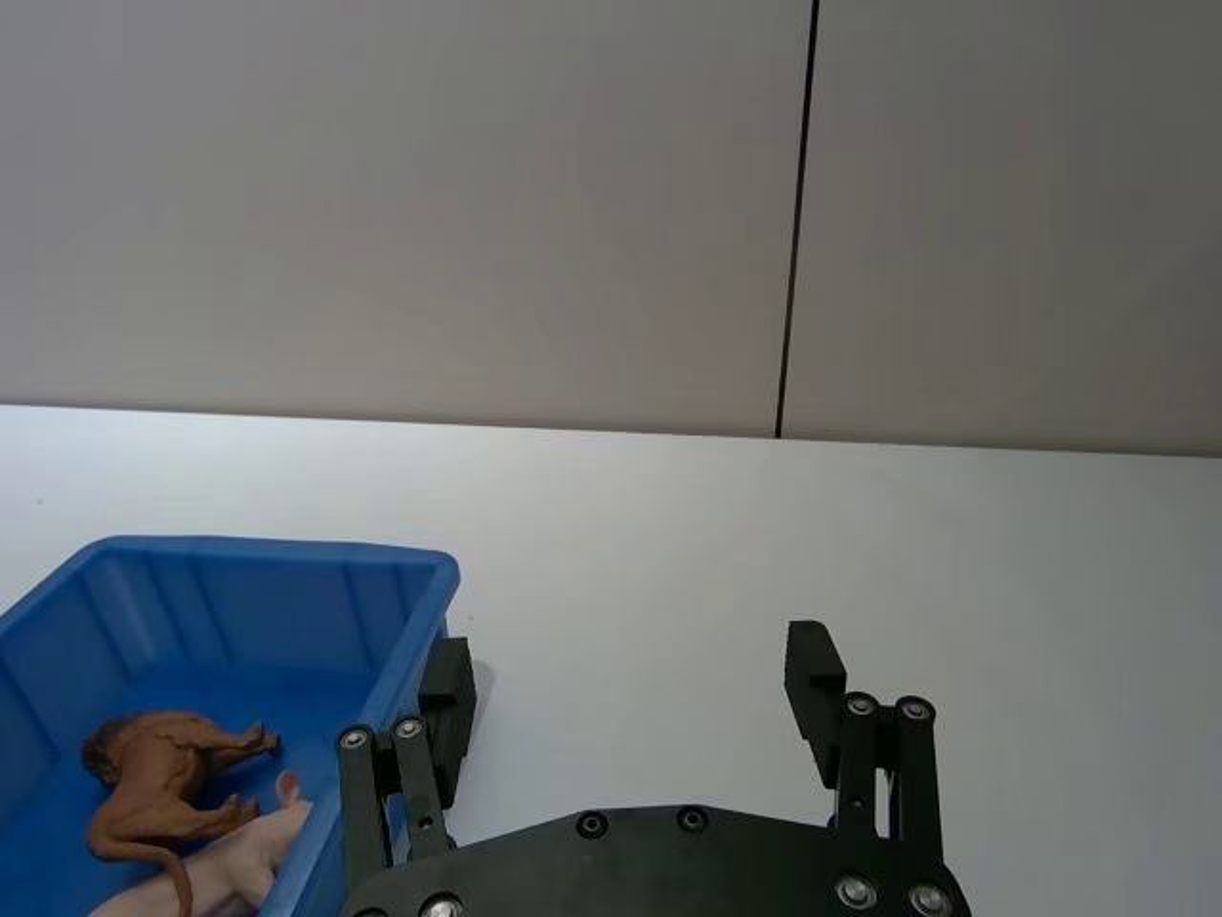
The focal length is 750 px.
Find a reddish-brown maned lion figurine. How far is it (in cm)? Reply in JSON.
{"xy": [155, 755], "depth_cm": 28.3}
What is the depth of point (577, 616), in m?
0.40
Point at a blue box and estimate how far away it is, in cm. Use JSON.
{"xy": [302, 639], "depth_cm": 35.7}
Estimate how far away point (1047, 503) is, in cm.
46.7
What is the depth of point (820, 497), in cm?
48.6
